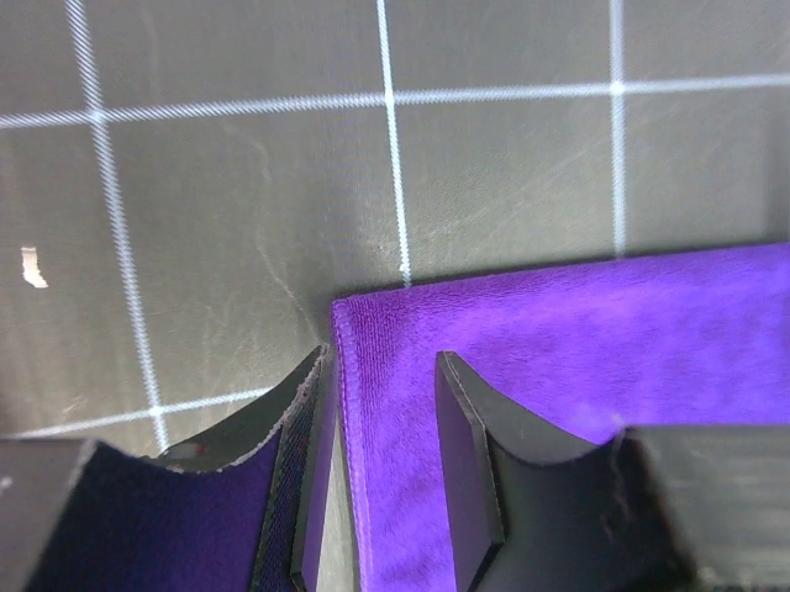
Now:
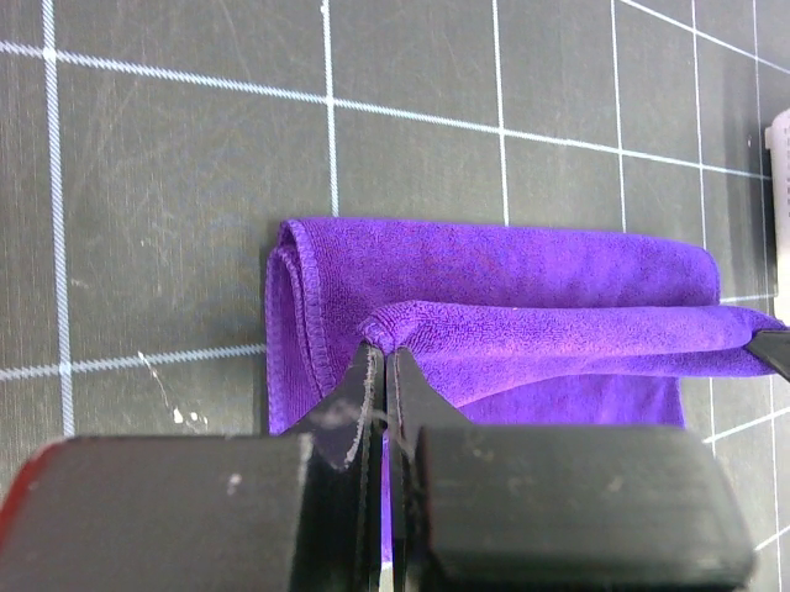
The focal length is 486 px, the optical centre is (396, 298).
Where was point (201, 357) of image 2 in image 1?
out of view
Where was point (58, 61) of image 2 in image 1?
[163, 415]
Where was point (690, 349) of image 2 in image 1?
out of view
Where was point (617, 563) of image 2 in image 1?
on the gripper
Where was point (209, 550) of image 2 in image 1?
on the gripper
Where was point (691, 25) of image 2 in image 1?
out of view
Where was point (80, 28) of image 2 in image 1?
[176, 380]
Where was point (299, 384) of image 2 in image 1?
out of view
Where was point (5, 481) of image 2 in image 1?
on the gripper
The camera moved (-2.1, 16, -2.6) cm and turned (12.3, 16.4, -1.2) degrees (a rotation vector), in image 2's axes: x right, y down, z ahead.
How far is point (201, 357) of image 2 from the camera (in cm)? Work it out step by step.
Match in image 1: out of view, so can't triangulate
Depth ~ 18.7 cm
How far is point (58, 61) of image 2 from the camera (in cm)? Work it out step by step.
Match in image 1: (163, 415)
Lens distortion: small
With the camera's turn undone = (163, 415) rotated by (-12.3, -16.4, 1.2) degrees = (-82, 568)
Shift in y = 568 - 61 = 507 px
Pixels from centre = 568 - 298 = 270 px
Depth = (focal length * move down - pixels from centre * move ahead) / shift = (486 * 16 - 270 * (-2.6)) / 507 = (7776 - (-702)) / 507 = 8478 / 507 = 16.7 cm
